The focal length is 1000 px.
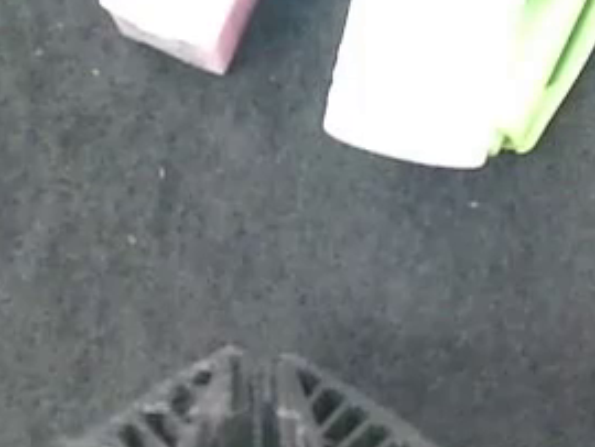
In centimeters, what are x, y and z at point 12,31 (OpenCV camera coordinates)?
(-4.2, -2.8, 15.0)

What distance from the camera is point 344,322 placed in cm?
14.3

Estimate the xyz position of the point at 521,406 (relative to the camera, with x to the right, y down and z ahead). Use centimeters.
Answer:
(3.2, 2.6, 14.0)

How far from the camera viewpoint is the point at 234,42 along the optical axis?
0.145 m

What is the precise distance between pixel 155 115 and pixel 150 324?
31 millimetres

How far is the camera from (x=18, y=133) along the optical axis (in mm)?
148

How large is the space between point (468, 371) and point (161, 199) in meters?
0.051

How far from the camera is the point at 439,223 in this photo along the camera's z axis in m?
0.142

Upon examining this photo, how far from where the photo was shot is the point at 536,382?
14.0cm

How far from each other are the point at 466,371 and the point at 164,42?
0.207 ft

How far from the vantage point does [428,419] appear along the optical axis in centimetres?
14.1

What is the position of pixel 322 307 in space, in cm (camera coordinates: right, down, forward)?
(0.4, 1.2, 14.3)

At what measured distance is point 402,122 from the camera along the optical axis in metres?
0.126

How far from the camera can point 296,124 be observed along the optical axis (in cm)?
14.4

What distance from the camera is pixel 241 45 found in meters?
0.147

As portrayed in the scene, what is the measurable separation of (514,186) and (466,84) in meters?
0.023

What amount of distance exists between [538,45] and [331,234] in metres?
0.038

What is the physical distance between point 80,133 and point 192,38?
24 mm
